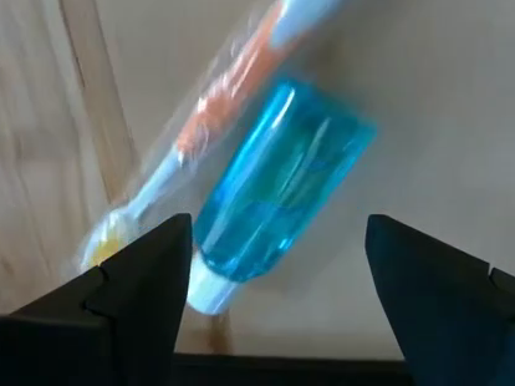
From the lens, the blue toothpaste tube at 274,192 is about 14 cm away.
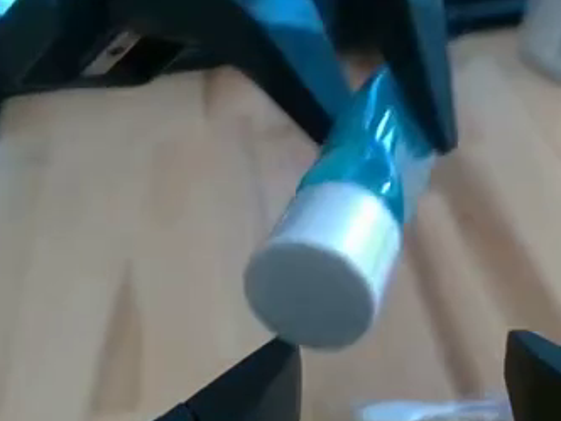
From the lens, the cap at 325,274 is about 8 cm away.
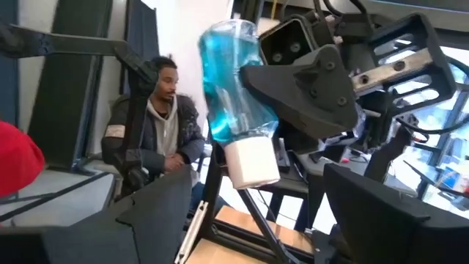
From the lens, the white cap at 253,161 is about 10 cm away.
